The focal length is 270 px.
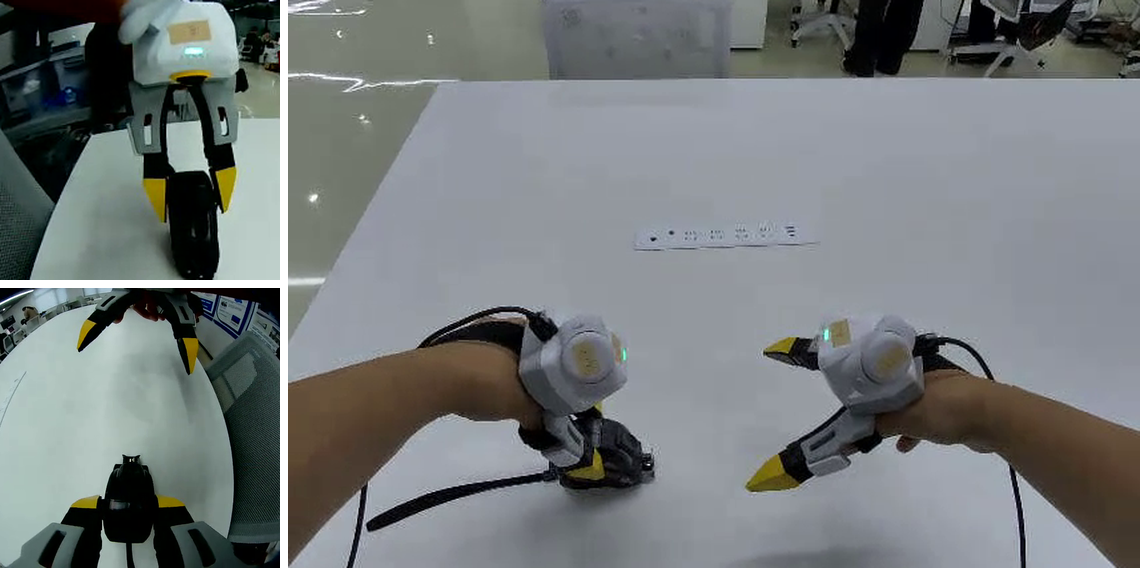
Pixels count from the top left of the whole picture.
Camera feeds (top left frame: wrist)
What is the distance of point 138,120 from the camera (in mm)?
229

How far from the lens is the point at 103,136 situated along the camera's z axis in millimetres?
630

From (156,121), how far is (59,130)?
157.2cm

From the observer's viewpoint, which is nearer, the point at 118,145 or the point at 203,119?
the point at 203,119

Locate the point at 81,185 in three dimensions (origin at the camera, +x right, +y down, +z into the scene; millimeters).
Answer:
(-100, 70, 438)

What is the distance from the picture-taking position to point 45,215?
15.09 inches

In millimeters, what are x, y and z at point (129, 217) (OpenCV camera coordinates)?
(-16, 98, 339)

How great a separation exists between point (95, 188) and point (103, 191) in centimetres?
2.1

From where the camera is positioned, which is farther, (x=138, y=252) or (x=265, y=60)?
(x=265, y=60)

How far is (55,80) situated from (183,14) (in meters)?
1.26

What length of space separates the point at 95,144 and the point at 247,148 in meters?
0.33

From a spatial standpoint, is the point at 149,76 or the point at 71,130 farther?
the point at 71,130

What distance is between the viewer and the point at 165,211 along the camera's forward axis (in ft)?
0.79

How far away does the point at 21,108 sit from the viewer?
139.4 cm

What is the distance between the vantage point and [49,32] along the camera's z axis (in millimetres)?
2546

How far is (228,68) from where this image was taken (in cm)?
16.8

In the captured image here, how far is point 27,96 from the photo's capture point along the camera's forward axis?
119.5 cm

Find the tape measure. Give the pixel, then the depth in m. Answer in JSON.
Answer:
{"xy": [193, 219], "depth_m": 0.218}
